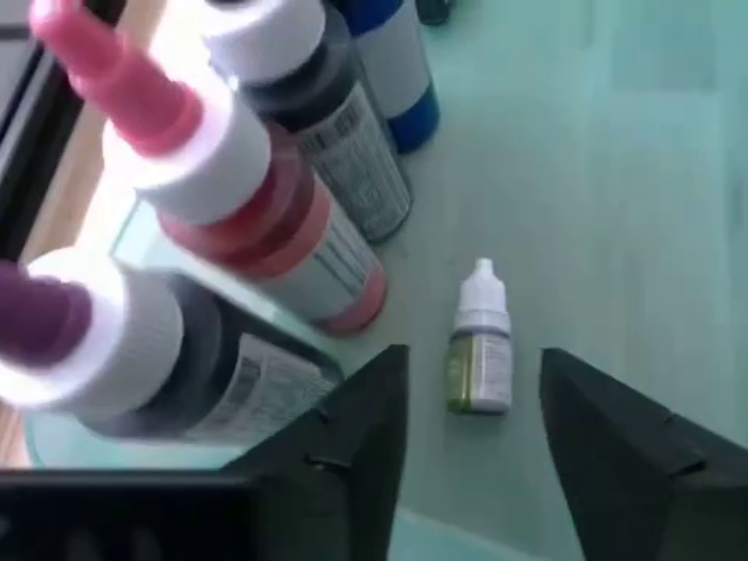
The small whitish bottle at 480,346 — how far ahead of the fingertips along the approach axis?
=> Close to 0.043 meters.
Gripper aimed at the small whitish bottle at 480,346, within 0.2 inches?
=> No
